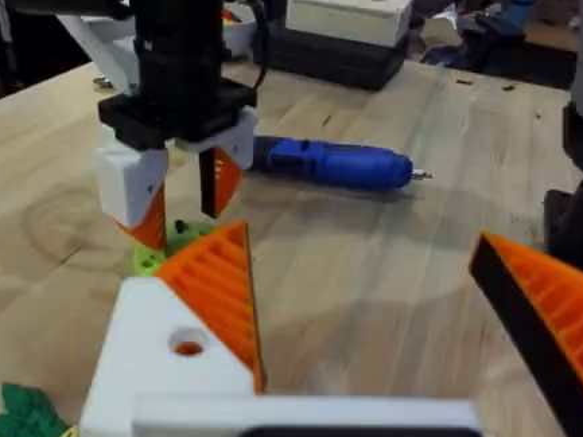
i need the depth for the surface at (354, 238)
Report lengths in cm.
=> ~47.7cm
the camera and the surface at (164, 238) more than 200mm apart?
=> yes
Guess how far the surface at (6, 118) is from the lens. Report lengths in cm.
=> ~61.5cm
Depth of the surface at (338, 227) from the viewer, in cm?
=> ~48.8cm
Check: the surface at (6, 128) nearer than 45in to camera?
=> yes
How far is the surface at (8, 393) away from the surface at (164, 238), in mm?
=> ~160mm
